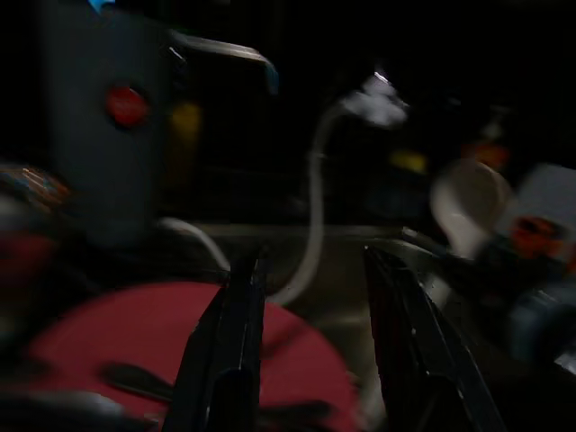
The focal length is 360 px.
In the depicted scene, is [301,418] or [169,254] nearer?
[301,418]

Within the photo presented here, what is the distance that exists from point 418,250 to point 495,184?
17.61 inches

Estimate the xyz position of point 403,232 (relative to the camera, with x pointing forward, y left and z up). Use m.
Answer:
(0.789, -0.258, -0.035)

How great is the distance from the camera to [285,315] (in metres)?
0.34

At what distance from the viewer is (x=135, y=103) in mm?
354

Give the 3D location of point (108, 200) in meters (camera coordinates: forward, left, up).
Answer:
(0.383, 0.193, 0.018)

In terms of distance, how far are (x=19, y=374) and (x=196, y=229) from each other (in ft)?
1.00

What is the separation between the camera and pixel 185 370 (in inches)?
2.61

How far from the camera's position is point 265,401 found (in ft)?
0.86

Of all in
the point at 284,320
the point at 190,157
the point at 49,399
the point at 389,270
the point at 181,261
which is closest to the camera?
the point at 389,270

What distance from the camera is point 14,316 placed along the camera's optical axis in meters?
0.25

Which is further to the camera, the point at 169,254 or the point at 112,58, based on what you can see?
the point at 169,254

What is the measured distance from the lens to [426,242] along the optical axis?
2.478 feet

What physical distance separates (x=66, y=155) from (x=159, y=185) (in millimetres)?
102

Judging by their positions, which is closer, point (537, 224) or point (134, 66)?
point (134, 66)

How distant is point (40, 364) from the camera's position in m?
0.23

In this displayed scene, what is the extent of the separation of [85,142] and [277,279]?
39.1 centimetres

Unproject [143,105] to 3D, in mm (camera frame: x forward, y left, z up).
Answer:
(360, 145, 113)

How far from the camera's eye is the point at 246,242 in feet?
1.92

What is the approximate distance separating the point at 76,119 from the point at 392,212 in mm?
649

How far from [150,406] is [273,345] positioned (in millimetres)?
107

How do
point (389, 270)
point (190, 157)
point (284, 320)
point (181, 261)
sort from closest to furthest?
point (389, 270) → point (284, 320) → point (181, 261) → point (190, 157)

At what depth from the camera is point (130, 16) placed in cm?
32.3
